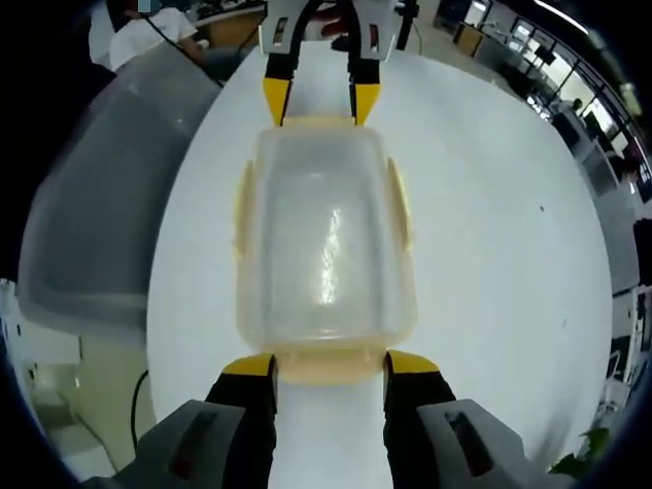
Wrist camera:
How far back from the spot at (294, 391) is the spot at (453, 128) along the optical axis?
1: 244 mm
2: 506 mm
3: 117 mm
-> 3
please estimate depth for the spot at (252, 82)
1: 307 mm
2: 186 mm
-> 1
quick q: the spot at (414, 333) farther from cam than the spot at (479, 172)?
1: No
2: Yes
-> 1
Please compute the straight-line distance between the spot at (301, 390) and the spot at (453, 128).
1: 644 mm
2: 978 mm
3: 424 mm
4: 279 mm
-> 3
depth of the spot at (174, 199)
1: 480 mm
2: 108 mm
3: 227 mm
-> 3
